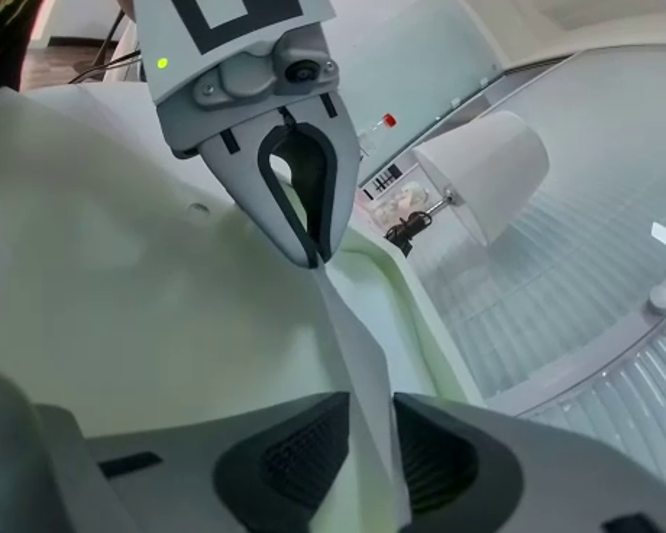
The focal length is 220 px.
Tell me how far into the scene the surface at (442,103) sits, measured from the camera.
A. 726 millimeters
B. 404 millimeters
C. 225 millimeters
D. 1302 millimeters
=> D. 1302 millimeters
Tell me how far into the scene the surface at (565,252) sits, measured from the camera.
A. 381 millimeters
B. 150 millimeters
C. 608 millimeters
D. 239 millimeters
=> D. 239 millimeters
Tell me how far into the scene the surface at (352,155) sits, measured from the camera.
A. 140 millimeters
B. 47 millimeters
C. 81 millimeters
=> A. 140 millimeters
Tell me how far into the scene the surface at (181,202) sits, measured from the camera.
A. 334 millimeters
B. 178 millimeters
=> B. 178 millimeters
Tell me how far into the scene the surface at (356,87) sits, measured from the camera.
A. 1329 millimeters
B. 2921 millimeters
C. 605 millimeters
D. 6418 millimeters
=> A. 1329 millimeters
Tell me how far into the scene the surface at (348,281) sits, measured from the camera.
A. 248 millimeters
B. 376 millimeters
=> A. 248 millimeters
